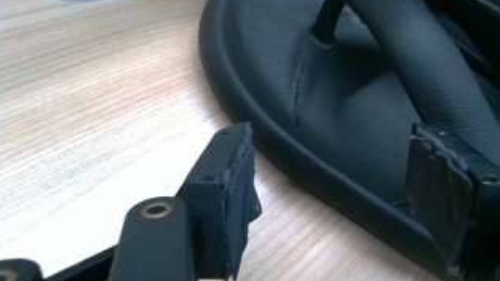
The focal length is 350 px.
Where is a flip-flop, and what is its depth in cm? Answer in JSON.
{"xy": [333, 87], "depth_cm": 16.8}
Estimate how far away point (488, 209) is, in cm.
7.1
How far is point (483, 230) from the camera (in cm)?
7.4
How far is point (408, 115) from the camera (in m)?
0.17
